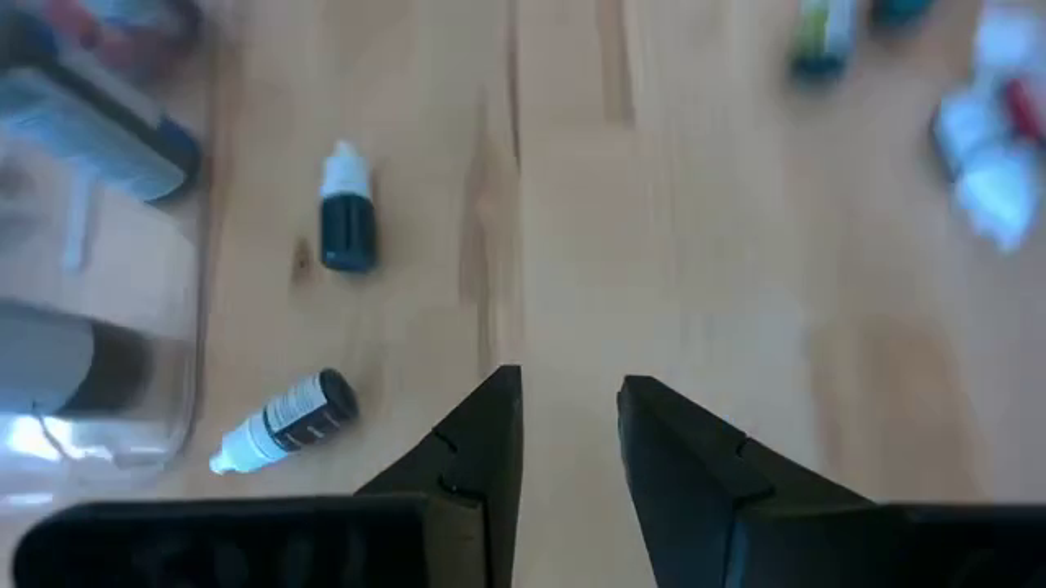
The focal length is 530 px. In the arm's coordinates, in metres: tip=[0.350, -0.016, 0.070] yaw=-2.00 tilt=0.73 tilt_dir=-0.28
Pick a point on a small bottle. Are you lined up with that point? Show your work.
Small bottle: at (303, 415)
Spot straight below the gripper: (587, 430)
Gap right in the image ≈ -0.087 m
Gap up in the image ≈ 0.004 m
Image right, in the arm's axes = (cos(yaw), sin(yaw)) = (cos(-2.00), sin(-2.00)) = (-0.416, -0.909)
Image up, in the arm's axes = (-sin(yaw), cos(yaw)) = (0.909, -0.416)
Move = gap right × image right + gap up × image up = -0.087 × (-0.416, -0.909) + 0.004 × (0.909, -0.416) = (0.040, 0.077) m
Target = tip + move = (0.350, -0.016) + (0.040, 0.077) = (0.390, 0.061) m
Length of the move = √(0.040² + 0.077²) = 0.087 m
Lined up (within 0.02 m)? 0.087 ≥ 0.02, so no
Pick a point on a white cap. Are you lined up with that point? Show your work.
White cap: at (347, 170)
Spot straight below the gripper: (587, 430)
Gap right in the image ≈ -0.081 m
Gap up in the image ≈ 0.091 m
Image right, in the arm's axes = (cos(yaw), sin(yaw)) = (cos(-2.00), sin(-2.00)) = (-0.416, -0.909)
Image up, in the arm's axes = (-sin(yaw), cos(yaw)) = (0.909, -0.416)
Move = gap right × image right + gap up × image up = -0.081 × (-0.416, -0.909) + 0.091 × (0.909, -0.416) = (0.116, 0.036) m
Target = tip + move = (0.350, -0.016) + (0.116, 0.036) = (0.466, 0.020) m
Length of the move = √(0.116² + 0.036²) = 0.121 m
Lined up (within 0.02 m)? 0.121 ≥ 0.02, so no
